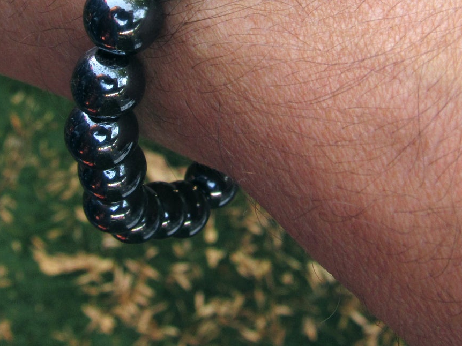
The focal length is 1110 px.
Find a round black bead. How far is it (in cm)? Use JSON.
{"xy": [122, 16], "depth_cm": 14.1}
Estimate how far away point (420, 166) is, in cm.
13.6
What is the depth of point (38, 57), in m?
0.161
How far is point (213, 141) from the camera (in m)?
0.150
